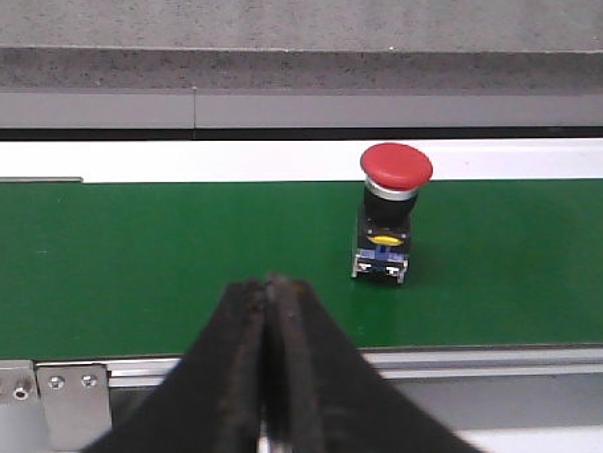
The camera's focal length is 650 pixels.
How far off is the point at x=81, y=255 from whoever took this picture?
Close to 14.9 inches.
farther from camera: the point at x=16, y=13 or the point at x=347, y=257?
The point at x=16, y=13 is the farther one.
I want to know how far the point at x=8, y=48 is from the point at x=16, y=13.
That's roughly 2.8 inches.
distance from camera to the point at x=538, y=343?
I'd estimate 14.0 inches.
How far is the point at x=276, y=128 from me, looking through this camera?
The point at x=276, y=128 sits about 24.5 inches away.
